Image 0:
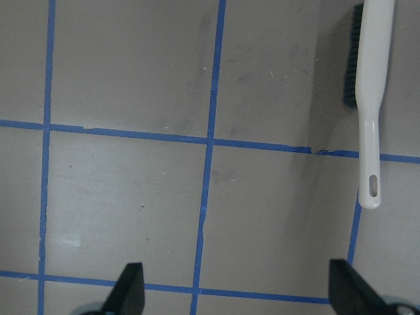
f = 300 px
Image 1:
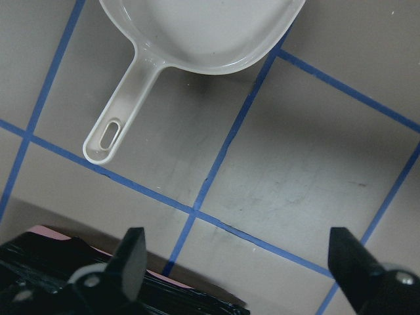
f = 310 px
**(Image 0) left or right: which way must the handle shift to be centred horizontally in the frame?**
left

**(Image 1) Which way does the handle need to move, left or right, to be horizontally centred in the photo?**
right

